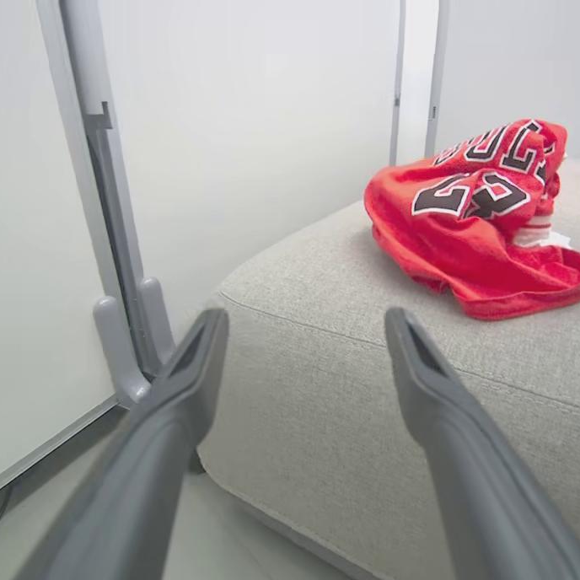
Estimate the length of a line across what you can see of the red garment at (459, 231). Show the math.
Real size ≈ 14.4 cm
Endpoints: (382, 248), (552, 211)
Size in the image = sqrt((552 - 382)^2 + (248 - 211)^2) = 174 px
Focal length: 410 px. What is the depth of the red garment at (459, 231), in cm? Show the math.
Distance from the camera = focal length * real size / size in the image = 410 * 14.4 / 174 = 33.9 cm
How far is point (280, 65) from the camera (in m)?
0.82
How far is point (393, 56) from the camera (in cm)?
127.3
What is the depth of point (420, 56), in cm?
127.2
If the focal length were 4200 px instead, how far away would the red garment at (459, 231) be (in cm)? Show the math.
Distance from the camera = focal length * real size / size in the image = 4200 * 14.4 / 174 = 347.6 cm
